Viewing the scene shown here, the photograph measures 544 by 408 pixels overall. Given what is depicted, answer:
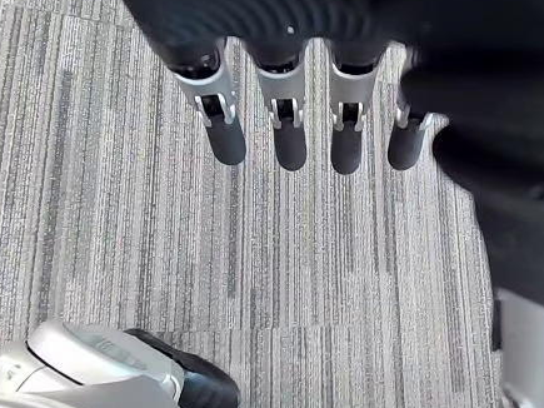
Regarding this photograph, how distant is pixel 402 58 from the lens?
0.78 meters

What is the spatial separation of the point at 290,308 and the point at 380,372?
7.69 inches

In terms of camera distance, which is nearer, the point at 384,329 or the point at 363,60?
the point at 363,60

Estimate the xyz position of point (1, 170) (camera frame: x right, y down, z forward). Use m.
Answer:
(-0.352, -0.041, 0.575)

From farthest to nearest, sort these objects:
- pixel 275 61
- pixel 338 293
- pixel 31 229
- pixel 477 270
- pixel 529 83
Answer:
pixel 477 270, pixel 338 293, pixel 31 229, pixel 275 61, pixel 529 83

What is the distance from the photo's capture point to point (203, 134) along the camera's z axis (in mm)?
647

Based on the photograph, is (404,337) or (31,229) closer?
(31,229)

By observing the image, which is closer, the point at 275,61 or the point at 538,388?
the point at 538,388

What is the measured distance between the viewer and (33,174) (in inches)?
22.96

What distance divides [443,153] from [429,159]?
74.2cm

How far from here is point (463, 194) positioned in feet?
2.42

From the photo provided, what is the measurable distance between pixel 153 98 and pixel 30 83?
0.16m

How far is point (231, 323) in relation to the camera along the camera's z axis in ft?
1.93

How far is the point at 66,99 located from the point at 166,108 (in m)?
0.13

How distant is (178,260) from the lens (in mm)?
594

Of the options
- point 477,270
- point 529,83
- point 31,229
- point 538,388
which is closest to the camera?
point 529,83

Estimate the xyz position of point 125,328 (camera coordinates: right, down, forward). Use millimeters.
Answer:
(-200, 174, 559)

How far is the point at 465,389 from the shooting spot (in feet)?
2.10

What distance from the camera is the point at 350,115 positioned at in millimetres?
158

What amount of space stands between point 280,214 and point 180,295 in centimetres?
19.9

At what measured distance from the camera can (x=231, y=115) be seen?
0.518 ft

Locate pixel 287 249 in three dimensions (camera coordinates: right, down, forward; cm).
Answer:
(2.6, 7.6, 63.2)

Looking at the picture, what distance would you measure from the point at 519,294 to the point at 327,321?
0.59 m
